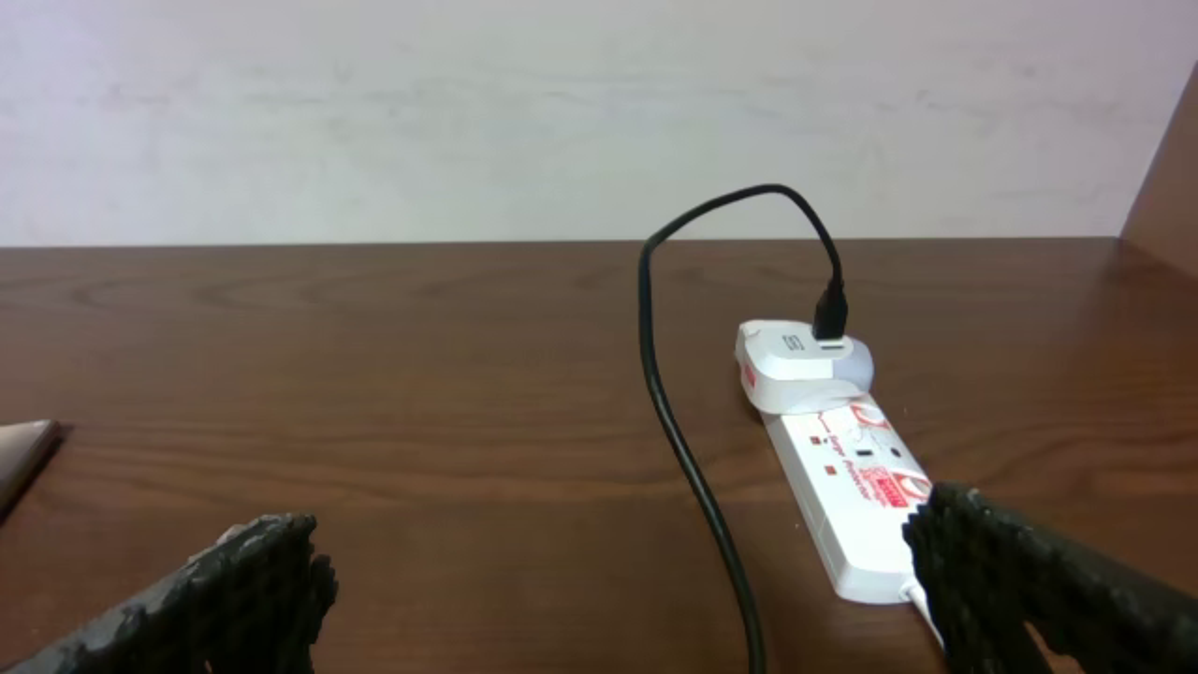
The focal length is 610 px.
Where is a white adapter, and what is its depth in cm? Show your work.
Pixel: (854, 474)
Edge pixels: (786, 323), (910, 599)
Apparent span = √((910 - 786)² + (599 - 323)²) = 303 px
Physical span ≈ 15.6 cm
Distance = focal length · physical span / apparent span = 610 · 15.6 / 303 = 31.4 cm
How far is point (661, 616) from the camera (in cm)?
26.5
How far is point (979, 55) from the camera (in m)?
0.532
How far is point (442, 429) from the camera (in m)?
0.373
